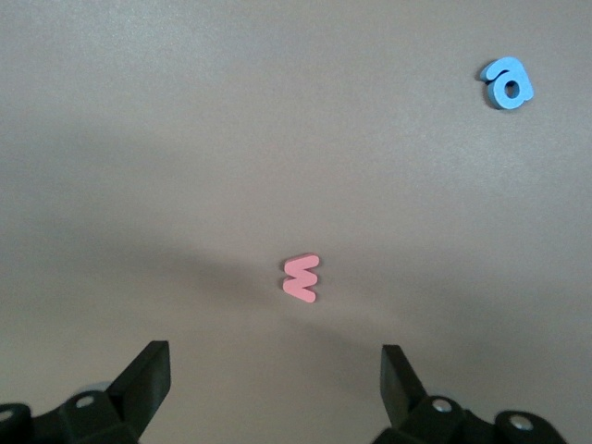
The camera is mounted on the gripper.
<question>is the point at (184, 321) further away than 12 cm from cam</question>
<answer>yes</answer>
